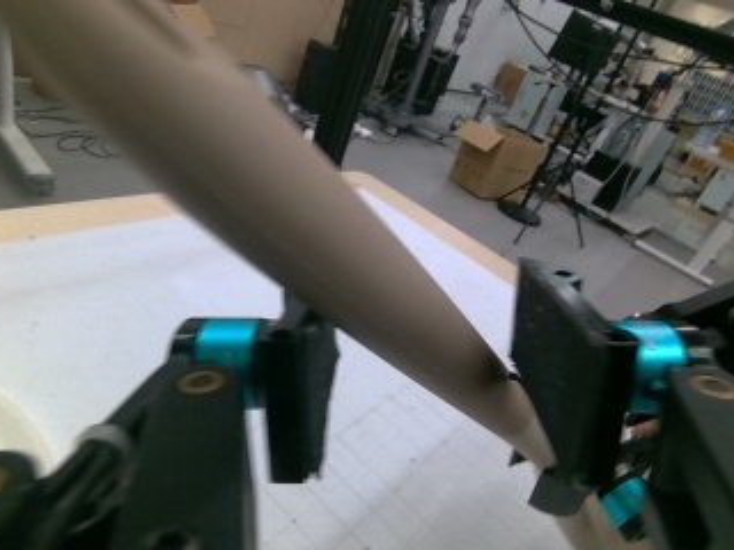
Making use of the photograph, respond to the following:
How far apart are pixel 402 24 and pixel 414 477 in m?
3.71

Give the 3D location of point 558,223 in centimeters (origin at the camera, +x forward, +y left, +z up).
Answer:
(315.6, -122.8, 33.0)

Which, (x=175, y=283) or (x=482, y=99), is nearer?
(x=175, y=283)

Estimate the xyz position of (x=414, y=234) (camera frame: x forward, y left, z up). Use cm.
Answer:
(60.8, -5.8, 4.9)

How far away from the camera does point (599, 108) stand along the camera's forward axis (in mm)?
3756

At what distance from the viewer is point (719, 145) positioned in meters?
3.03

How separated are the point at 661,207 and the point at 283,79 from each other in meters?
3.41

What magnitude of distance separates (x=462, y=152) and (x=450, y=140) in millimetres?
922

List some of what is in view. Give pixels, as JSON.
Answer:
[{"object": "rod", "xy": [294, 241]}]

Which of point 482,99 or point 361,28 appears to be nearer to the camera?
point 361,28

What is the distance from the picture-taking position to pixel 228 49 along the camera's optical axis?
2.89 metres

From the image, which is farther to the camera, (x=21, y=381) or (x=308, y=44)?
(x=308, y=44)

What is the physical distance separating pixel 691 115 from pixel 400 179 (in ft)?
7.50

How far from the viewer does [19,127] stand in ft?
6.00

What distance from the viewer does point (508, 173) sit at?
118.11 inches

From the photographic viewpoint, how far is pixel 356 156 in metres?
2.89

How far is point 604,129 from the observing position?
364.1 centimetres

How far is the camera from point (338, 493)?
0.28 meters
